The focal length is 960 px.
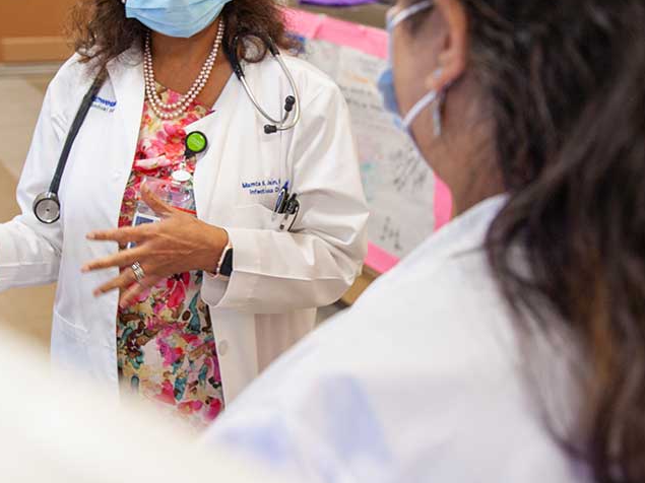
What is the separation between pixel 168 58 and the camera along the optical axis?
1698mm

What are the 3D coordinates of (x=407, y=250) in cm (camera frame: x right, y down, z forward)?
(28, 3, 324)

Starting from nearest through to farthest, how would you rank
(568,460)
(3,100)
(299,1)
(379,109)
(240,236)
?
(568,460), (240,236), (379,109), (299,1), (3,100)

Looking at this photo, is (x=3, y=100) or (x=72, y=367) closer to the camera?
(x=72, y=367)

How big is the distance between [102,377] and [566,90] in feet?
3.74

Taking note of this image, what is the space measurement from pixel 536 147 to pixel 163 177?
103 centimetres

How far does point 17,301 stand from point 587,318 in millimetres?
3548

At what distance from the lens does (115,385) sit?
62.0 inches

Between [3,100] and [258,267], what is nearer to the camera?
[258,267]

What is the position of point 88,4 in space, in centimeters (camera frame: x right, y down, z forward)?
(-44, -45, 178)

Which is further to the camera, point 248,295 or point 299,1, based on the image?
point 299,1

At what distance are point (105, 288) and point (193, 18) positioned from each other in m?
0.55

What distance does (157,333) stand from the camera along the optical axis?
1.60 meters

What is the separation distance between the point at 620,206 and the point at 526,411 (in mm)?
137

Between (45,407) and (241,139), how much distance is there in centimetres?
138

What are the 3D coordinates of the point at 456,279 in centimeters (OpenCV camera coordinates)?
(9, 2, 63)

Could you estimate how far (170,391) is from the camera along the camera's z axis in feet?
5.27

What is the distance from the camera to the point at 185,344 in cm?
161

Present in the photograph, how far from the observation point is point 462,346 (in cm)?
59

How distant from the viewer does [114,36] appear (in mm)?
1719

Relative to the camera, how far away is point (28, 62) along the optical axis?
26.7ft

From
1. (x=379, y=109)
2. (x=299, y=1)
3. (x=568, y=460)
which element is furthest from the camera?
(x=299, y=1)

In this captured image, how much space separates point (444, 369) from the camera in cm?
58
